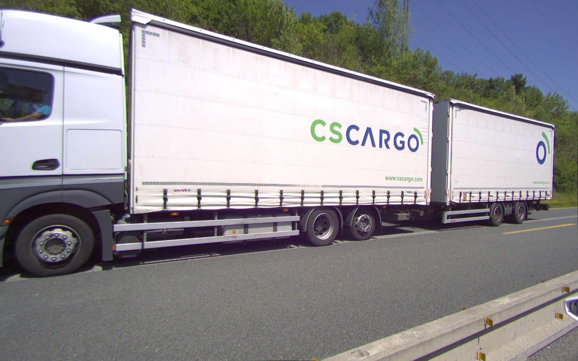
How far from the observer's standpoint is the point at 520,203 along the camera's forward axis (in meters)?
11.9

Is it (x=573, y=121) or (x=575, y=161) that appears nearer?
(x=575, y=161)

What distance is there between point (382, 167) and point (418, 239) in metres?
2.00

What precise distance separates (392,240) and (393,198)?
46.9 inches

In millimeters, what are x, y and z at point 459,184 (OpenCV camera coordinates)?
(5516, 54, 9716)

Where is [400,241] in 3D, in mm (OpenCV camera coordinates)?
(2730, 1407, 7372)

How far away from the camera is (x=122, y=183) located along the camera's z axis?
15.5 feet

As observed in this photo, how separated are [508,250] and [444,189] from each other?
280 cm

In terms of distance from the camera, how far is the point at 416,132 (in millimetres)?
8384

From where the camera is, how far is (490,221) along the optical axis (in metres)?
11.4

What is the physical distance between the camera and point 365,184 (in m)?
7.45

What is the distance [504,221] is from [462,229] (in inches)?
133

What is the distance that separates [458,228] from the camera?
9525mm

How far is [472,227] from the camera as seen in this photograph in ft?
32.1

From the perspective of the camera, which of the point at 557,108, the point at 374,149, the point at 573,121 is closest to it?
the point at 374,149

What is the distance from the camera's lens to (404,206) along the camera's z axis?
8.88 metres

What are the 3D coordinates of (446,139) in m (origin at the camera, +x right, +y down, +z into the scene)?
(4.79, -1.30, 9.15)

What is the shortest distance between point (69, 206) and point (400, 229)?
8048 millimetres

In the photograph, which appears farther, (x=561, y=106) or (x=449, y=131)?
(x=561, y=106)

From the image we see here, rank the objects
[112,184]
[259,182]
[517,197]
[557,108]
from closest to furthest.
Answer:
[112,184]
[259,182]
[517,197]
[557,108]

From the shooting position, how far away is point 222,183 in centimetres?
555

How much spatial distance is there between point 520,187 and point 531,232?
11.0 feet

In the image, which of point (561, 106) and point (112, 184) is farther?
point (561, 106)
